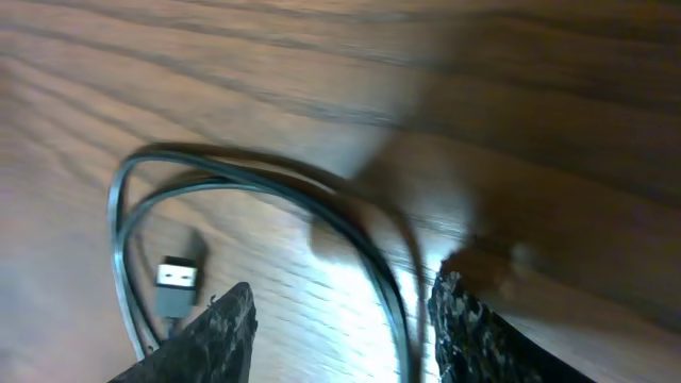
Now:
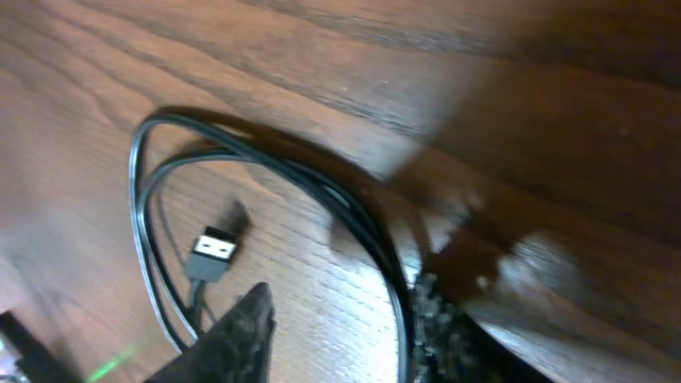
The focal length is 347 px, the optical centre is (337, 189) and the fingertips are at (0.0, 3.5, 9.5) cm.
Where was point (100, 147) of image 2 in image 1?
[65, 200]
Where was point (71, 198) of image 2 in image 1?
[34, 252]
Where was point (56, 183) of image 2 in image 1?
[17, 238]
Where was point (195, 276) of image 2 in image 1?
[166, 314]
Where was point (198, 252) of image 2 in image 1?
[162, 284]
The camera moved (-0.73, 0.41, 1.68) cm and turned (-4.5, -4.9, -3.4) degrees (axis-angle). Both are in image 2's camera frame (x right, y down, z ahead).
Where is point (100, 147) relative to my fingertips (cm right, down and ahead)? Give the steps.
In image 1: (65, 200)
Lens distortion: small
Corrected for the turn = (65, 200) rotated by (4.5, 4.9, 3.4) degrees = (110, 158)
Shift in y = 158 - 147 = 11 px
Pixels from centre = 158 - 189 = -31 px
Depth = (focal length · move down - pixels from centre · move ahead) / shift = (347 · 0.41 - (-31) · 1.68) / 11 = (142.27 - (-52.08)) / 11 = 194.35 / 11 = 17.7 cm
Right of the camera ≈ -12.3 cm
Down from the camera ≈ -2.2 cm
From the fingertips = (right, down, depth) - fingertips = (-12.3, -2.2, 17.7) - (0.0, 3.5, 9.5) = (-12.3, -5.7, 8.2) cm
Between the fingers? no
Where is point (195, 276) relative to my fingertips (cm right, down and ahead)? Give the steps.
In image 1: (166, 314)
Lens distortion: small
Corrected for the turn = (166, 314) rotated by (4.5, 4.9, 3.4) degrees = (199, 271)
Shift in y = 271 - 276 = -5 px, too small to triangulate
Depth ≈ 13.6 cm
Right of the camera = (x - centre x) · depth / focal length = (195 - 337) · 13.6 / 347 = -5.6 cm
Down from the camera = (y - centre y) · depth / focal length = (276 - 189) · 13.6 / 347 = 3.4 cm
From the fingertips = (right, down, depth) - fingertips = (-5.6, 3.4, 13.6) - (0.0, 3.5, 9.5) = (-5.6, -0.1, 4.1) cm
Between the fingers? no
